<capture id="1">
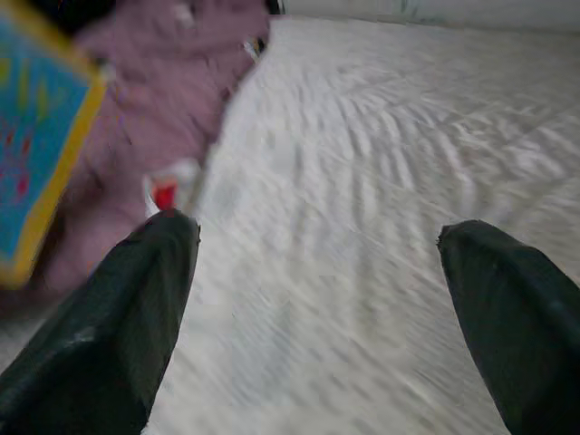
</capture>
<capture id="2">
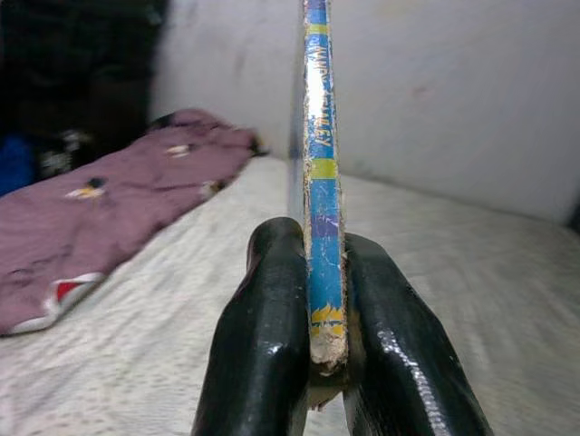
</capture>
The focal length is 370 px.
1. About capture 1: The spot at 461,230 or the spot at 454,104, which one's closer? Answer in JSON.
{"estimate": "spot at 461,230"}
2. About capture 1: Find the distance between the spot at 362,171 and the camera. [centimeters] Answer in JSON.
{"estimate_cm": 46.7}
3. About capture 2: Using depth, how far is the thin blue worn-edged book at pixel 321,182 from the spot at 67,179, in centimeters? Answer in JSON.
{"estimate_cm": 115.3}
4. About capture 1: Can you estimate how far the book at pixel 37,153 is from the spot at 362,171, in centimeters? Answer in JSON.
{"estimate_cm": 34.2}
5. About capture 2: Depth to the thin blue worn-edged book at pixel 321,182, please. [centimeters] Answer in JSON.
{"estimate_cm": 8.5}
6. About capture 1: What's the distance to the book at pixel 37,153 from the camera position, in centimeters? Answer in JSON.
{"estimate_cm": 26.9}
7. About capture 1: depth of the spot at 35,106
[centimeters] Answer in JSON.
{"estimate_cm": 26.9}
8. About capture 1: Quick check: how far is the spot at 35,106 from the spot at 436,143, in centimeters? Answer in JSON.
{"estimate_cm": 48.0}
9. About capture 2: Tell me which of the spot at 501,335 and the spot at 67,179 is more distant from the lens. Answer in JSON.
{"estimate": "spot at 67,179"}
